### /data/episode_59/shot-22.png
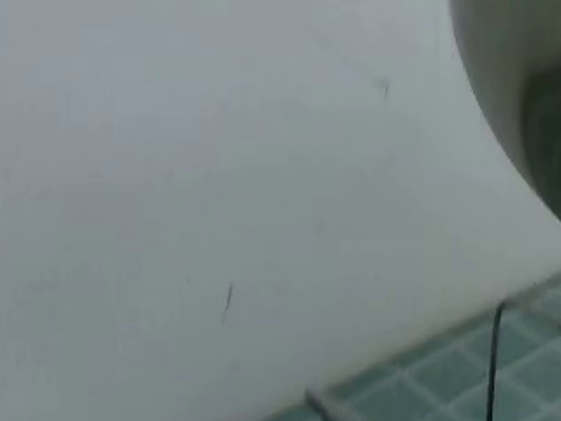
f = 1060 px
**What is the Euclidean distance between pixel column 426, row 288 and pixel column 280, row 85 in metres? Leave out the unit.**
0.204

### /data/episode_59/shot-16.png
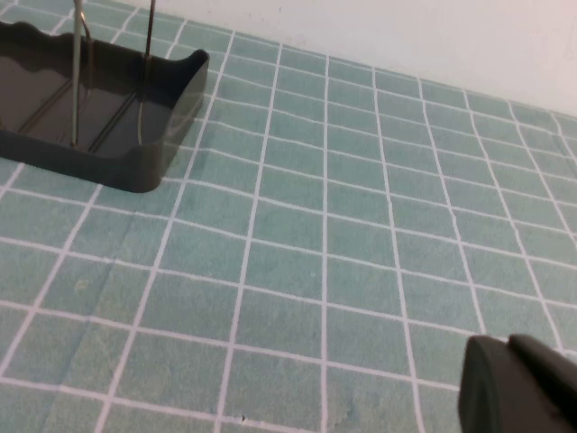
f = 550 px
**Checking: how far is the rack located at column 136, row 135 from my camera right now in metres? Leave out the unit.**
0.381

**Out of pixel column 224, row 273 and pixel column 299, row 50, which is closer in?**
pixel column 224, row 273

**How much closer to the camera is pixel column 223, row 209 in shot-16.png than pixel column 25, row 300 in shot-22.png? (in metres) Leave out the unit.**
0.180

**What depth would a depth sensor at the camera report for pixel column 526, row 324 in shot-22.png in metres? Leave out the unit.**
0.749

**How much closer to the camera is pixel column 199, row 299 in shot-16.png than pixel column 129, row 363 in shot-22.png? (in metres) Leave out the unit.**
0.289

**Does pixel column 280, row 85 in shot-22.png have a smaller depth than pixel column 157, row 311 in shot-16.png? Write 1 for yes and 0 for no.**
0

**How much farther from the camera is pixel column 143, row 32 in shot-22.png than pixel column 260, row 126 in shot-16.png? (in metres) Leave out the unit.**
0.075

